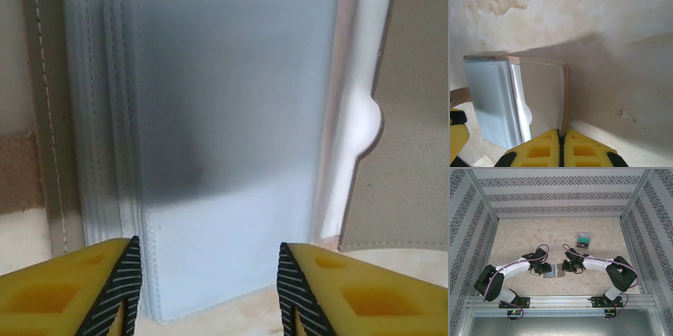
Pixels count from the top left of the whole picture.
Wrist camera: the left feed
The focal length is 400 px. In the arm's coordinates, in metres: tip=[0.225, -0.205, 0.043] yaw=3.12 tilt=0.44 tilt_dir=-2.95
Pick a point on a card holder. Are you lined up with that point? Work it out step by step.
Card holder: at (438, 69)
Going straight down, the gripper lands at: (185, 222)
Gap right in the image ≈ 0.088 m
Gap up in the image ≈ 0.033 m
Image right, in the arm's axes = (cos(yaw), sin(yaw)) = (cos(3.12), sin(3.12)) = (-1.000, 0.022)
Image up, in the arm's axes = (-sin(yaw), cos(yaw)) = (-0.022, -1.000)
Move = gap right × image right + gap up × image up = 0.088 × (-1.000, 0.022) + 0.033 × (-0.022, -1.000) = (-0.089, -0.031) m
Goal = tip + move = (0.225, -0.205) + (-0.089, -0.031) = (0.136, -0.236) m
Distance to move = √((-0.089)² + (-0.031)²) = 0.094 m
Lined up (within 0.02 m)? 0.094 ≥ 0.02, so no
